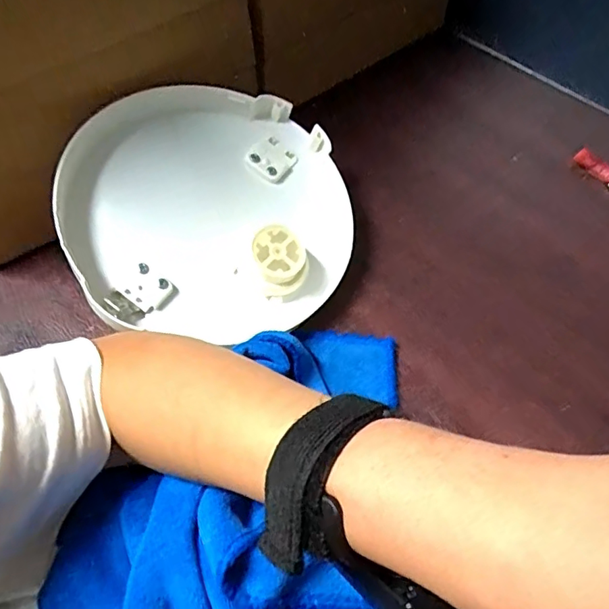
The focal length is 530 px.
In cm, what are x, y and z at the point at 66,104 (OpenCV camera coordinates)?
(-18.1, -15.1, 40.2)

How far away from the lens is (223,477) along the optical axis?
0.226 metres

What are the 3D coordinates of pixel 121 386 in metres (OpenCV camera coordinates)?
(-0.092, 0.041, 0.266)

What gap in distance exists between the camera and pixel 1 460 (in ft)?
0.757

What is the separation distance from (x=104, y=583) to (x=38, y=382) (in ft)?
0.355

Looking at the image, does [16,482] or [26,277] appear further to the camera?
[26,277]

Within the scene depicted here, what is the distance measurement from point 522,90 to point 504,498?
0.541 m

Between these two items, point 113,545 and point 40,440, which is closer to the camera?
point 40,440

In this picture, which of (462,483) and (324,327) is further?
(324,327)

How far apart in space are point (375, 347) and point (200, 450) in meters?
0.182

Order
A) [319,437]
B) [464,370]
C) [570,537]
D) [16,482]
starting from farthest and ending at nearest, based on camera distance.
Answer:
[464,370] > [16,482] > [319,437] > [570,537]

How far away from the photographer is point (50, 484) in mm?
250

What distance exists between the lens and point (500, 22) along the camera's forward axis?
24.27 inches

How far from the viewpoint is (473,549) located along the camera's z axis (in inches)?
5.70

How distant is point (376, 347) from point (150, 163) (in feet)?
0.761

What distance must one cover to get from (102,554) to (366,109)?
42.5 cm

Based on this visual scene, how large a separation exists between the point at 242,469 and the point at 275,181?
27.1cm

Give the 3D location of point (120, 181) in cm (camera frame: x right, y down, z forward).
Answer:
(-14.6, -9.8, 41.9)

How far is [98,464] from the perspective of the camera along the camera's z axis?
26.9 cm

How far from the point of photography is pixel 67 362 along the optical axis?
0.266 m

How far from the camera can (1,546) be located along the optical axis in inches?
10.20

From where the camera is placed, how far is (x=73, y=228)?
0.402 m

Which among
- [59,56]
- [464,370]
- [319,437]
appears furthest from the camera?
[464,370]
